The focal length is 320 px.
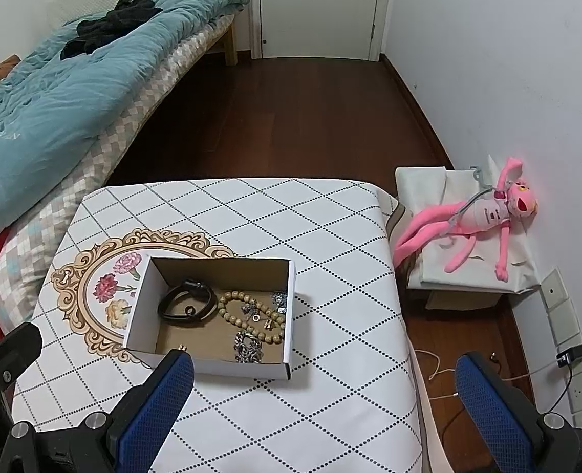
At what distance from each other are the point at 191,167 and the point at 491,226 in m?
1.14

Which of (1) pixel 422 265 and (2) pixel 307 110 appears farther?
(2) pixel 307 110

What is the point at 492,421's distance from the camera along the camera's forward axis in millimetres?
67

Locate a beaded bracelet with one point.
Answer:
(250, 318)

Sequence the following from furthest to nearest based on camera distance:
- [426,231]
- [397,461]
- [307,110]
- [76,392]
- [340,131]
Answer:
[307,110]
[340,131]
[426,231]
[76,392]
[397,461]

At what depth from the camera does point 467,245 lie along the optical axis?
762 millimetres

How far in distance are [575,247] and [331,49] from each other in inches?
83.66

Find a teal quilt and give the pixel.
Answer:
[44,93]

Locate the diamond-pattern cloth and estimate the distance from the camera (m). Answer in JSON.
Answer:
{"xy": [274, 426], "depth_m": 0.303}

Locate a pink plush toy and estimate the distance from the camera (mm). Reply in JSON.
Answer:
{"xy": [474, 217], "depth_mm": 746}

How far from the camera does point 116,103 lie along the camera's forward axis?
662mm

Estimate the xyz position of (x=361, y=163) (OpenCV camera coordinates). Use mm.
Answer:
(290, -309, 1277)

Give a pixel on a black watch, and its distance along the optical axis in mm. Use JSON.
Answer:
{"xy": [187, 303], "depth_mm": 401}

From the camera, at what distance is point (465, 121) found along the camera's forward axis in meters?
1.01

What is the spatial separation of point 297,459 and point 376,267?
0.896ft

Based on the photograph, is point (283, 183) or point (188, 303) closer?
point (188, 303)

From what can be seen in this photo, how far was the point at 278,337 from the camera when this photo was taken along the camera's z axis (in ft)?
1.19

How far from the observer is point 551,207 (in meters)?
0.58

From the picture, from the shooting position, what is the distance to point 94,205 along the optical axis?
534 millimetres

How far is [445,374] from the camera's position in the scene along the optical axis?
2.365 feet

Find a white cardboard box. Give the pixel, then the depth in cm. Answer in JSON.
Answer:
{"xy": [241, 367], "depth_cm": 30.0}

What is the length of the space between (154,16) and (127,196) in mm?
1120

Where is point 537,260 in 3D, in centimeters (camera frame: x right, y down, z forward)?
(63.8, 5.0, 63.7)
